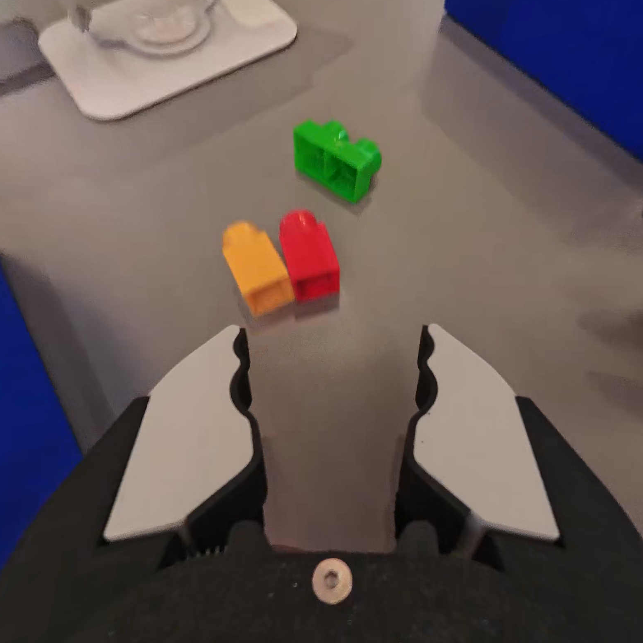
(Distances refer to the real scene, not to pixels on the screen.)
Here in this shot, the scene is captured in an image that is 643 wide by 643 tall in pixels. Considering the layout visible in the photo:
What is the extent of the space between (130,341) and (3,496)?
0.393 feet

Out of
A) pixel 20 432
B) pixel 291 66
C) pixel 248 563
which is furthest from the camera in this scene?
pixel 291 66

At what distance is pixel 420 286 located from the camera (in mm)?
238

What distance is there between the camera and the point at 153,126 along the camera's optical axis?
321mm

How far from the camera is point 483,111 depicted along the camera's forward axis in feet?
1.023

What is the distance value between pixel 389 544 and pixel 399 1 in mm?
519

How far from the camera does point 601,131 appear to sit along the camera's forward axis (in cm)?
29.4

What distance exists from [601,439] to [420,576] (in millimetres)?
211

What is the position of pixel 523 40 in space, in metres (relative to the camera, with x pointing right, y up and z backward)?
(0.187, 0.253, -0.319)

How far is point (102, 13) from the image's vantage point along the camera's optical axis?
38.8cm

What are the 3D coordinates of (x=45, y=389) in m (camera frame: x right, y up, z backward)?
(-0.163, -0.042, -0.202)

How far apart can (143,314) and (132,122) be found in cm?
19.7

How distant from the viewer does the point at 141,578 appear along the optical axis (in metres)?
0.051

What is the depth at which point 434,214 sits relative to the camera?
26.5cm

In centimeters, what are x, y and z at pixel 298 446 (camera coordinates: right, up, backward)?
(-1.3, -7.7, -19.4)

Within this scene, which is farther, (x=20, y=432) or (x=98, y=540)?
(x=20, y=432)

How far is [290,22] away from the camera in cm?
37.4

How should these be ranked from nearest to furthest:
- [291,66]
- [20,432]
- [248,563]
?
1. [248,563]
2. [20,432]
3. [291,66]

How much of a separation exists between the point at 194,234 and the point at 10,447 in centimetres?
17.5

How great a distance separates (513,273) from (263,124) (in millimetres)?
248

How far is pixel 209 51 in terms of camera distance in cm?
35.8

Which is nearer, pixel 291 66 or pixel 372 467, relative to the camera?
pixel 372 467
